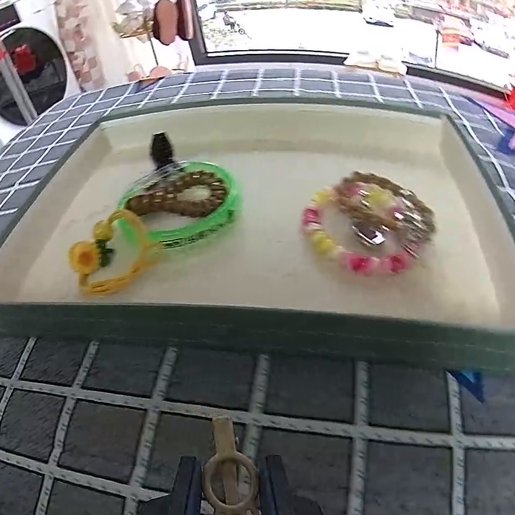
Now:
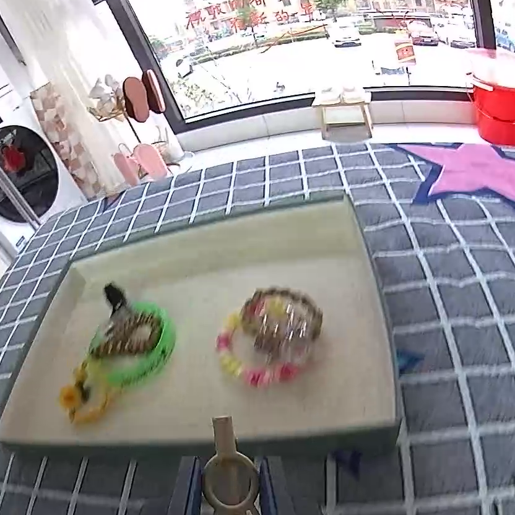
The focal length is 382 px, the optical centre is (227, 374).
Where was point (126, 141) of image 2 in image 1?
[143, 62]
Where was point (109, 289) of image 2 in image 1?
[158, 138]
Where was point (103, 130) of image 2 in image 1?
[122, 48]
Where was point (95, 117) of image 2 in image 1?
[116, 34]
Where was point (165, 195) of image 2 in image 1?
[215, 84]
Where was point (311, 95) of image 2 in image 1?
[343, 55]
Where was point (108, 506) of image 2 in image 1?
[128, 406]
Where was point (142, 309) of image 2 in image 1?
[199, 167]
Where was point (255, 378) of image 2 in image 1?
[355, 262]
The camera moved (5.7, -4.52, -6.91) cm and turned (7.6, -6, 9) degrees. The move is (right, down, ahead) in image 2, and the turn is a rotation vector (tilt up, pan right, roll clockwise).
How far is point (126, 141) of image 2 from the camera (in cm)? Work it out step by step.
In image 1: (143, 62)
Lens distortion: too large to triangulate
Estimated depth ≈ 171.0 cm
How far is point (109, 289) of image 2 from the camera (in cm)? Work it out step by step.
In image 1: (158, 138)
Lens distortion: too large to triangulate
Estimated depth ≈ 30.2 cm
